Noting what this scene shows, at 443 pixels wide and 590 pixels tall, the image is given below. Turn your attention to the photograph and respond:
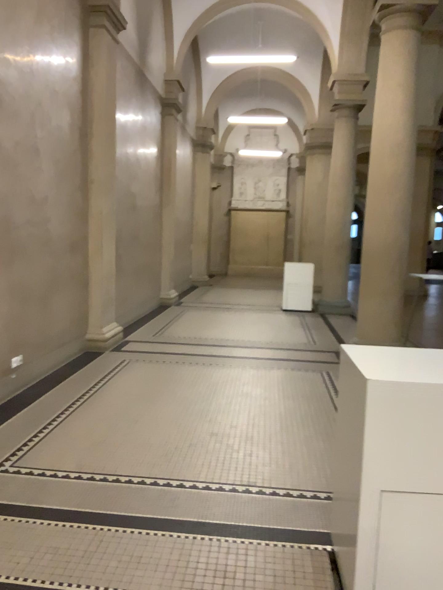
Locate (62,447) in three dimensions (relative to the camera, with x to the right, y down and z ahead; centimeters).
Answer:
(-111, 106, 341)

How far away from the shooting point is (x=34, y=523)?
2.51 meters

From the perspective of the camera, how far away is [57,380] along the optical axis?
15.9 ft

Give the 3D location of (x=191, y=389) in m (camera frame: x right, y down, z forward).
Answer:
(-0.30, 0.93, 4.75)

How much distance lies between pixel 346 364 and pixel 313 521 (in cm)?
100

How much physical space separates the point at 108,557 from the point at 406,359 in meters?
1.60

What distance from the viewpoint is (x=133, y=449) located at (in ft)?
11.1

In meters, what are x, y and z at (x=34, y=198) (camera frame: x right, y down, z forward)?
(-1.77, -0.89, 4.64)

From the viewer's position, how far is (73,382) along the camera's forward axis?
15.7 feet

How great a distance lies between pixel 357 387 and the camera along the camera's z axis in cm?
194

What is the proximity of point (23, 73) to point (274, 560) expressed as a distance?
428 cm

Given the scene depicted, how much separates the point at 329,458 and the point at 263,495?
0.50 metres

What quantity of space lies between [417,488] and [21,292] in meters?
3.82

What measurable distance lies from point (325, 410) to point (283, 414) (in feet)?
1.30

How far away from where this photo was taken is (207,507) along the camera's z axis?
2.70 m

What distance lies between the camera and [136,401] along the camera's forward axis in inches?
172

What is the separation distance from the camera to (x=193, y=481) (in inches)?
117

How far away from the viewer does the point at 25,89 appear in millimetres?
4379
